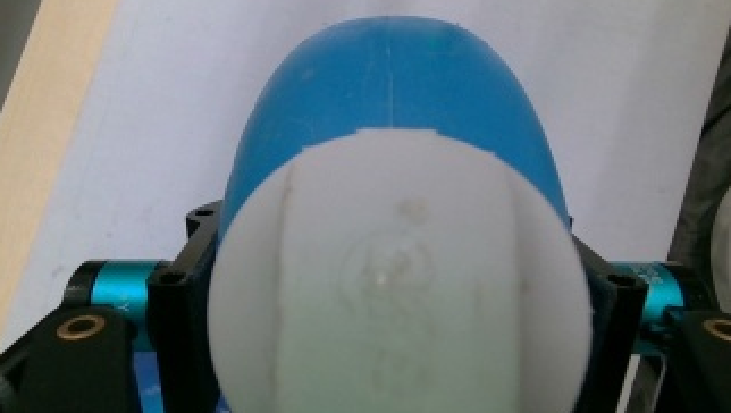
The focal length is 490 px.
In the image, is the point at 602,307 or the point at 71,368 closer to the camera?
the point at 71,368

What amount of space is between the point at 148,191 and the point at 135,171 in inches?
0.89

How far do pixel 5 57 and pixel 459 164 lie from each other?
1.448 meters

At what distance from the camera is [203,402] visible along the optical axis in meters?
0.082

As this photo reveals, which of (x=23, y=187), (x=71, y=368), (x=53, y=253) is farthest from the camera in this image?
(x=23, y=187)

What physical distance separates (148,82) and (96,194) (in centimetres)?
10.8

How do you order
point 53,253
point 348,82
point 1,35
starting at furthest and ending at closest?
point 1,35
point 53,253
point 348,82

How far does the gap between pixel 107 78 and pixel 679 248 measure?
1.717 ft

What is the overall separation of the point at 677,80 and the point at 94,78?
0.493 meters

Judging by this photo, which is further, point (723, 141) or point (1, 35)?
point (1, 35)

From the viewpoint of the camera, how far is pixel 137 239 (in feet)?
1.342

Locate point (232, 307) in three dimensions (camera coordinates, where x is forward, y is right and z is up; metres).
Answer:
(0.066, -0.018, -0.014)

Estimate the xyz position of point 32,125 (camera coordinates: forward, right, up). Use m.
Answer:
(0.446, -0.316, 0.077)

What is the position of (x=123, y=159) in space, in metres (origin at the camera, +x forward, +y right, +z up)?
(0.419, -0.212, 0.041)

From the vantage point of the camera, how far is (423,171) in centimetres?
6.2

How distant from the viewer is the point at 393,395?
0.166 ft

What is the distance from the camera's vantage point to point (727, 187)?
0.433 metres

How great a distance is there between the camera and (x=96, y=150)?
1.379 ft

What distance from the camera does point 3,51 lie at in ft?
3.771

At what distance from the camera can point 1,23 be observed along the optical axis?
3.800 ft

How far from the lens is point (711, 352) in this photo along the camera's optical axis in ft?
0.226

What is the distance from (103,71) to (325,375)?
1.527ft

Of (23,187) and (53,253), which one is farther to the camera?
(23,187)
